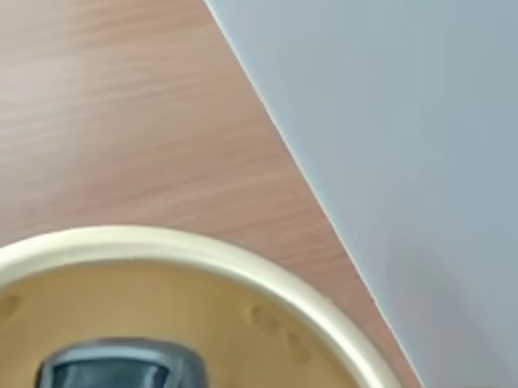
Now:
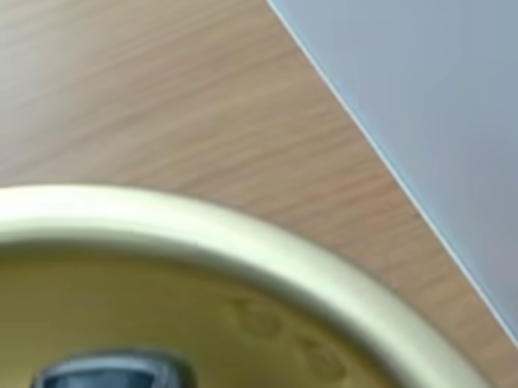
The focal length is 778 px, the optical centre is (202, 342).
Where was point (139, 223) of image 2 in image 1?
[207, 256]
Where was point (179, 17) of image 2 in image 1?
[208, 118]
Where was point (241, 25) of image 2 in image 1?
[250, 130]
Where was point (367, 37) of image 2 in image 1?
[337, 155]
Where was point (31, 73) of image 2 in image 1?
[101, 143]
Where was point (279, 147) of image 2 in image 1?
[270, 218]
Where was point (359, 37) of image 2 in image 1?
[332, 154]
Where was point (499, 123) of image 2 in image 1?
[413, 223]
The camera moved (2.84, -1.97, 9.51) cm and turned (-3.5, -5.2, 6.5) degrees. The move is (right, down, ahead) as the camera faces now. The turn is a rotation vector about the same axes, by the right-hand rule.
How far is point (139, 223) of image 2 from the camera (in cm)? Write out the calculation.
Match in image 1: (207, 256)
Lens distortion: small
Corrected for the turn = (207, 256) rotated by (3.5, 5.2, -6.5) degrees = (265, 203)
Disparity in x = 265 - 139 = 126 px
Pixels from centre = 265 - 202 = 63 px
Depth = (focal length * move right - pixels from centre * move ahead) / disparity = (778 * 2.84 - 63 * 9.51) / 126 = (2209.52 - 599.13) / 126 = 1610.39 / 126 = 12.8 cm
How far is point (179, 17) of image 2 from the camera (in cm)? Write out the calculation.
Match in image 1: (208, 118)
Lens distortion: small
Corrected for the turn = (208, 118) rotated by (3.5, 5.2, -6.5) degrees = (251, 61)
Disparity in x = 251 - 179 = 72 px
Pixels from centre = 251 - 202 = 49 px
Depth = (focal length * move right - pixels from centre * move ahead) / disparity = (778 * 2.84 - 49 * 9.51) / 72 = (2209.52 - 465.99) / 72 = 1743.53 / 72 = 24.2 cm
